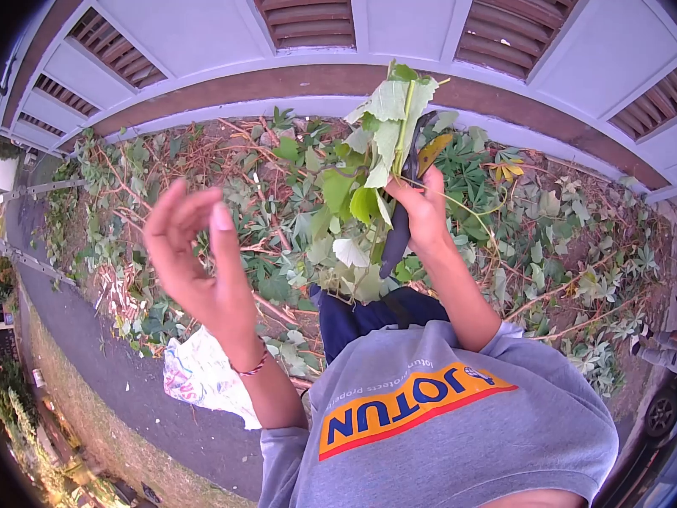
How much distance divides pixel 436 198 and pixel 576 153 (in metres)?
1.67

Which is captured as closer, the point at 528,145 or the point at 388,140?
the point at 388,140

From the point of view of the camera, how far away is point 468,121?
1177 millimetres

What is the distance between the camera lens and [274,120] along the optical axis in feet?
4.65

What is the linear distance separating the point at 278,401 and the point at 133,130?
2386mm

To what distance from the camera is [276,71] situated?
103.7 cm

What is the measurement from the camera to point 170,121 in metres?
1.44

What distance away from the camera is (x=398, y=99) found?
193mm

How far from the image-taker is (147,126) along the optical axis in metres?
1.49

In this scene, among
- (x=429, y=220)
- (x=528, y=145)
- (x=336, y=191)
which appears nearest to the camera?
(x=429, y=220)

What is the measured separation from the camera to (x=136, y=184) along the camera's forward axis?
1.54m

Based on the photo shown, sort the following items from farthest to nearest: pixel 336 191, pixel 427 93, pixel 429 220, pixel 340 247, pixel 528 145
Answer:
pixel 528 145, pixel 340 247, pixel 336 191, pixel 429 220, pixel 427 93

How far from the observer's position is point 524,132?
3.612 feet

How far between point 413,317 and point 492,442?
0.31 metres

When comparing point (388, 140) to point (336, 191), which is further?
point (336, 191)

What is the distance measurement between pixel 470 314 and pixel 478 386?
120mm

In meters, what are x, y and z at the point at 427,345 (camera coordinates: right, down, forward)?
(0.115, 0.120, 0.312)

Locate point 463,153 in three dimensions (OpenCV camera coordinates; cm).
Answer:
(69.9, -57.2, 127.7)

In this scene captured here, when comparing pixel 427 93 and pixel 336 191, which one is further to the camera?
pixel 336 191

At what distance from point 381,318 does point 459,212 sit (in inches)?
37.58

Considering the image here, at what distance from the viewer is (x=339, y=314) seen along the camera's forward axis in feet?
2.10

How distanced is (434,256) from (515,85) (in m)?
1.14

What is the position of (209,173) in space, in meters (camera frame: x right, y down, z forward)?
(-0.873, -0.536, 1.532)
